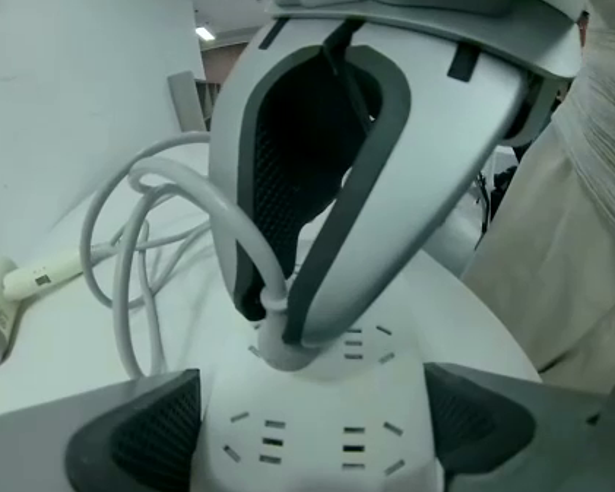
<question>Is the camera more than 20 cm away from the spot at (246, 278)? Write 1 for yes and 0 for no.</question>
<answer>0</answer>
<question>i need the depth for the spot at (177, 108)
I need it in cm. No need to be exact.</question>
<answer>Around 95 cm.</answer>
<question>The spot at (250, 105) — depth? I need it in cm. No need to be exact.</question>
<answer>About 9 cm.</answer>
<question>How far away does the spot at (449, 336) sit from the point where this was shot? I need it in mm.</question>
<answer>Estimated at 111 mm.</answer>
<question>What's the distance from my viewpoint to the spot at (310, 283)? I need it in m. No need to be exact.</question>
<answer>The camera is 0.07 m from the spot at (310, 283).</answer>
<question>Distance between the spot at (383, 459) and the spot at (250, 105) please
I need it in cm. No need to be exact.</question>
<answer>The distance is about 13 cm.</answer>
